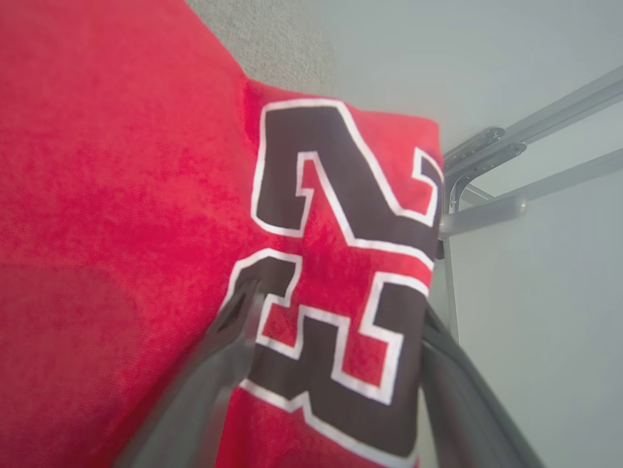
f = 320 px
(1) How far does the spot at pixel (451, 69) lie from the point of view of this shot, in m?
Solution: Approximately 0.469 meters
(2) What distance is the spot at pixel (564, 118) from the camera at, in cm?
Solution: Approximately 42.4 centimeters
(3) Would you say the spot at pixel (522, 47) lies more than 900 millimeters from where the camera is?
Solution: No
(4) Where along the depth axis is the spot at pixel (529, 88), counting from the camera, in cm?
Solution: Approximately 44.7 centimeters
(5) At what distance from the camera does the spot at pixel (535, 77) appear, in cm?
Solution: Approximately 43.2 centimeters
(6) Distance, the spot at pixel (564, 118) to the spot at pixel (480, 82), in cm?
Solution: Approximately 12.7 centimeters
